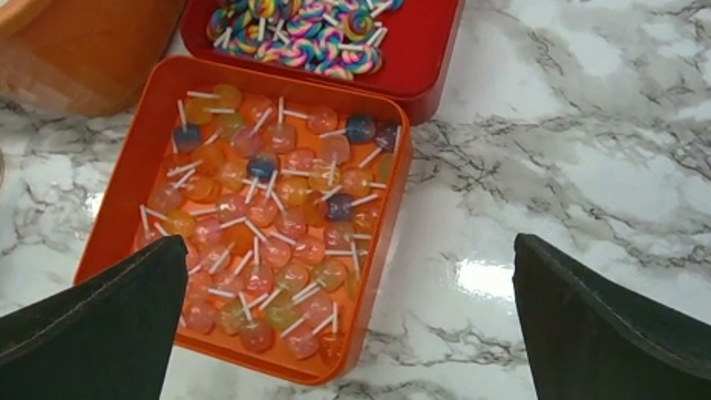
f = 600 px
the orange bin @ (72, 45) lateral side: left
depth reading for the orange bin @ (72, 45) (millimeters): 362
